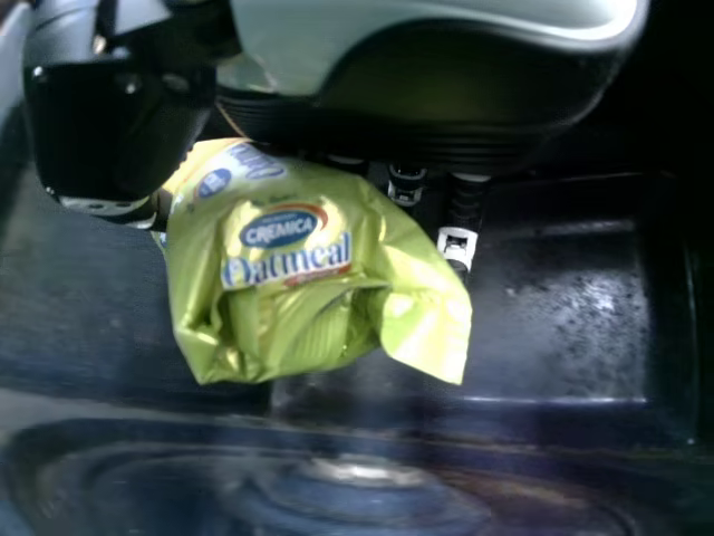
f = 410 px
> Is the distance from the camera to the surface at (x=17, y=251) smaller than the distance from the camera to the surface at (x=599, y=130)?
yep
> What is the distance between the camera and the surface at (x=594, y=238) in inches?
10.7
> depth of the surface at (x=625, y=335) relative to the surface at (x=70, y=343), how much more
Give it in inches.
2.4
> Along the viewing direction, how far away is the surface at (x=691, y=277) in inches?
8.3
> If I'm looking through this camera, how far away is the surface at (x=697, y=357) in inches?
7.5
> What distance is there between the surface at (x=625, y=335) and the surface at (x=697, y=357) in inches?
2.2
